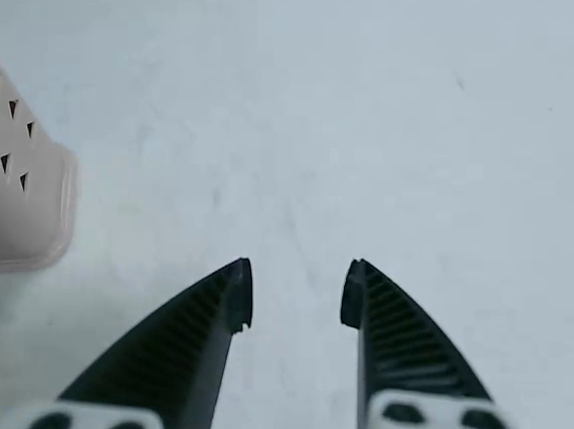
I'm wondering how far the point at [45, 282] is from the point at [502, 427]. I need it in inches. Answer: 9 inches
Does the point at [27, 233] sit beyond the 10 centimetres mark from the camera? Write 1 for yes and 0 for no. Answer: 1
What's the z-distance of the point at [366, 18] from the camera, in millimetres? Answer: 300 millimetres
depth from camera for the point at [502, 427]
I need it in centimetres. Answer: 7 centimetres
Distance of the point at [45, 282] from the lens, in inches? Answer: 9 inches
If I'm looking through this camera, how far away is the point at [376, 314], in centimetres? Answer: 11 centimetres
